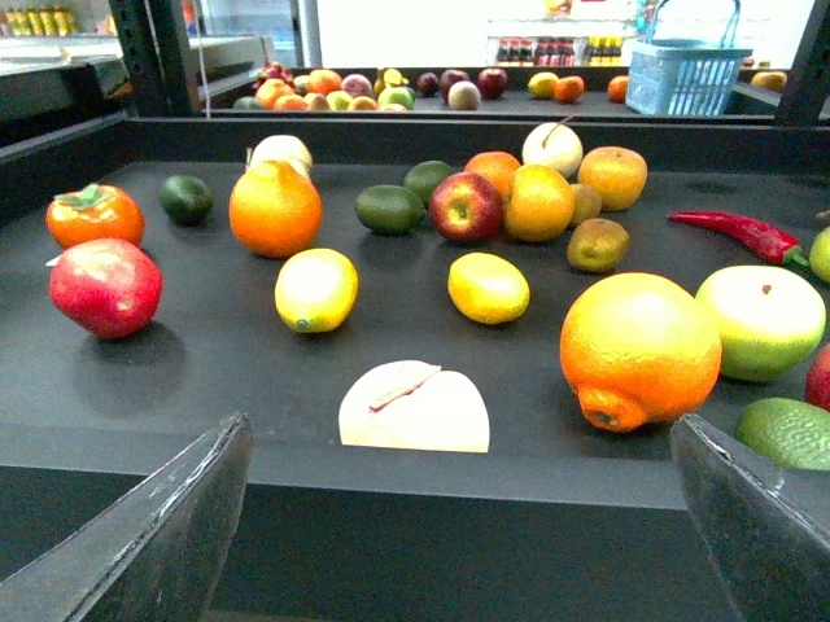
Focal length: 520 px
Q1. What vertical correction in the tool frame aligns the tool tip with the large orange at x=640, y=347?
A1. Down: 8.7 cm

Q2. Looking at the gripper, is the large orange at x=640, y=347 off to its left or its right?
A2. Right

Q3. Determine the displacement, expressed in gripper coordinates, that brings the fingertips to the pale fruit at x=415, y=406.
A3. Left: 0.8 cm, down: 12.2 cm, forward: 15.5 cm

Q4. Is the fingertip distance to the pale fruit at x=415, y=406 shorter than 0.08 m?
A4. No

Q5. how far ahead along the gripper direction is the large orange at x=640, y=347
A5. Roughly 16.2 cm

